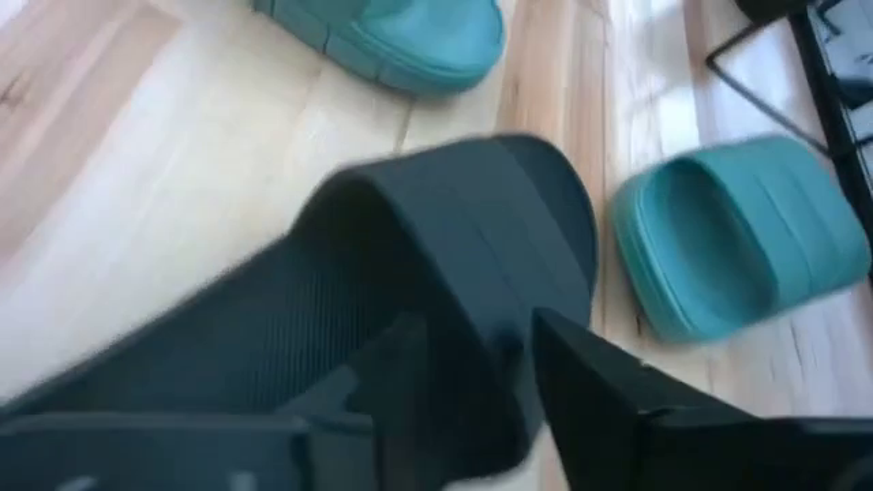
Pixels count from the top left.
Prompt: In a nearest-first ordering of the teal slide at (741, 236) and the black slide at (474, 243) by distance from the camera, would placing the black slide at (474, 243) first be correct or wrong?
Response: Correct.

Prompt: If the black slide at (474, 243) tows the teal slide at (741, 236) behind it, which way is the pair heading in the image, left or right?
Response: Left.

Prompt: Going to the black slide at (474, 243) after the teal slide at (741, 236), would the gripper head left or right?
Response: Left.

Prompt: Suppose you skip the black slide at (474, 243) except when it is nearer the camera than the teal slide at (741, 236). Do you skip the black slide at (474, 243)?
Response: No.

